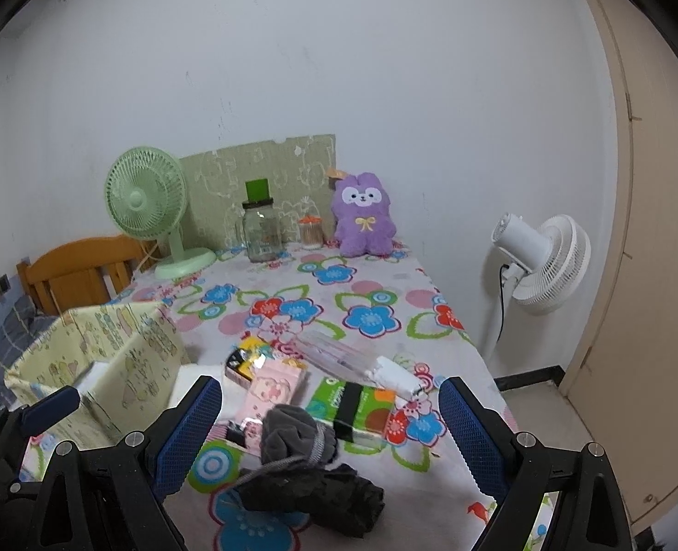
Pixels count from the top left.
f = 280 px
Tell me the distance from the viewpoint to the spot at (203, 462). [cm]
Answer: 18.8
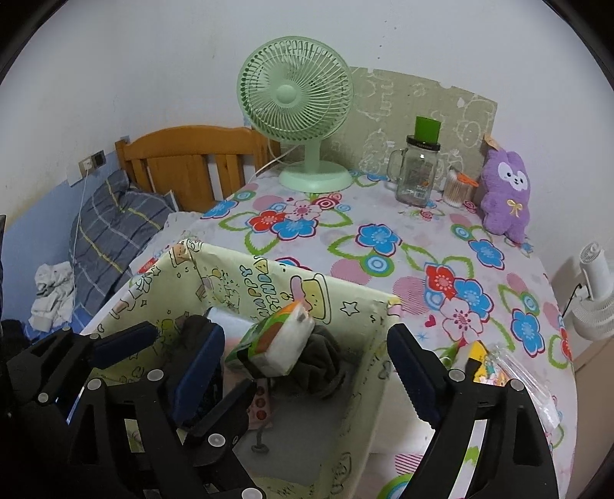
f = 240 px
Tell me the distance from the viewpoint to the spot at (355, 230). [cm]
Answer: 37.8
